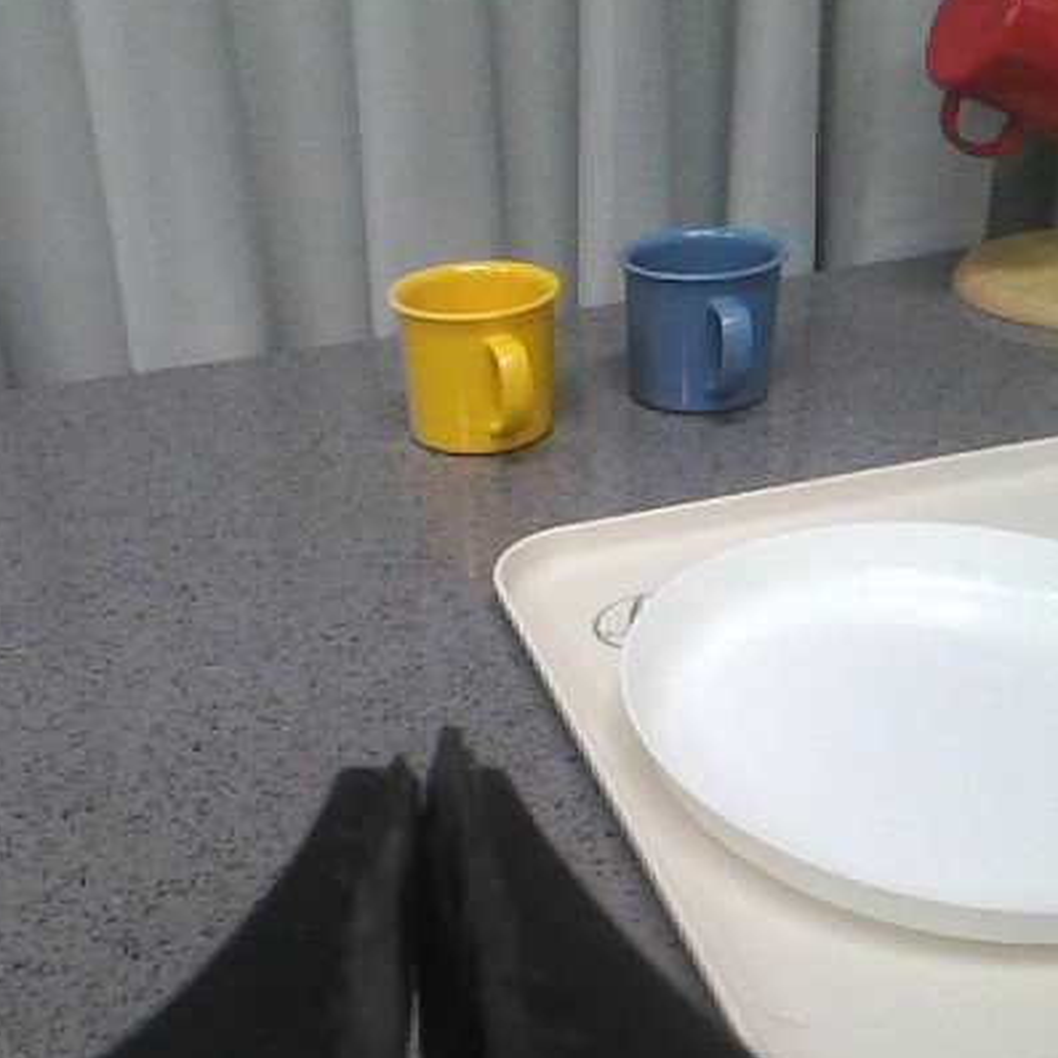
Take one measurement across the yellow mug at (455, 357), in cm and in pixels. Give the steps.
Physical span ≈ 6.8 cm
Edge pixels: (403, 357), (552, 357)
Apparent span = 552 - 403 = 149 px
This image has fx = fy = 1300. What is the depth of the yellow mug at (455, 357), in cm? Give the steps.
Distance = focal length * physical span / apparent span = 1300 * 6.8 / 149 = 59.3 cm
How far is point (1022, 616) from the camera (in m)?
0.437
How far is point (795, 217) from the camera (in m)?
0.774
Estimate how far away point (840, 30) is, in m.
0.744
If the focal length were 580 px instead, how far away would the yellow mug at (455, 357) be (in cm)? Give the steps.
Distance = focal length * physical span / apparent span = 580 * 6.8 / 149 = 26.5 cm
